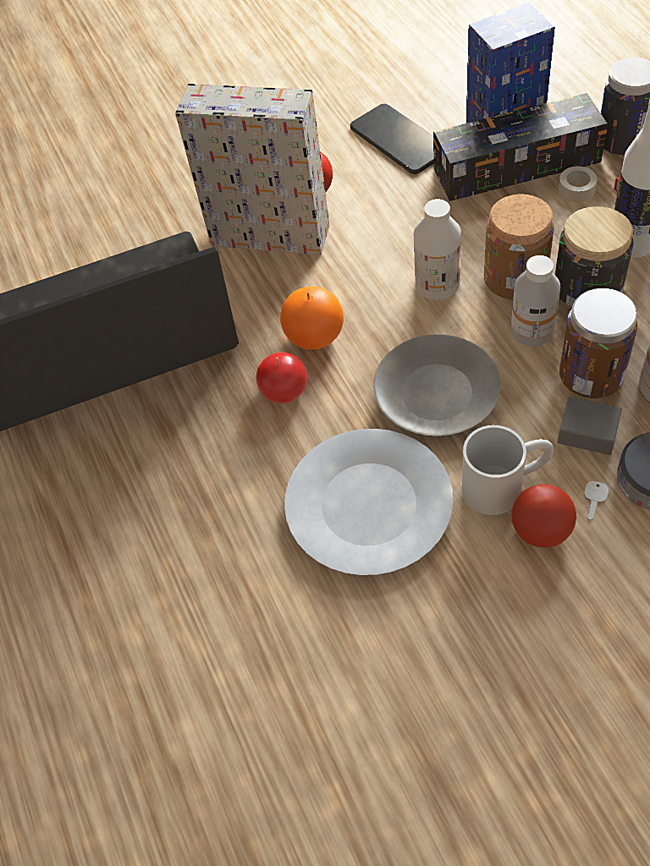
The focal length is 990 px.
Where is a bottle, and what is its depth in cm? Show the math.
Pixel: (535, 303)
Edge pixels: (514, 298), (557, 303)
Apparent size = √((557 - 514)² + (303 - 298)²) = 43 px
True size ≈ 5.1 cm
Depth = focal length × true size / apparent size = 990 × 5.1 / 43 = 117.4 cm
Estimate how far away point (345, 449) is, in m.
1.13
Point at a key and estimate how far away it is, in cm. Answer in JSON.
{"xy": [595, 496], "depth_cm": 107.6}
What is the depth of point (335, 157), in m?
1.43
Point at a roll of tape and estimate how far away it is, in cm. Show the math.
Pixel: (577, 191)
Edge pixels: (559, 184), (596, 184)
Apparent size = 596 - 559 = 37 px
True size ≈ 4.9 cm
Depth = focal length × true size / apparent size = 990 × 4.9 / 37 = 131.1 cm
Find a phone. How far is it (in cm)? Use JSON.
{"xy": [396, 137], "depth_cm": 142.8}
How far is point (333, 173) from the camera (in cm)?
141.0
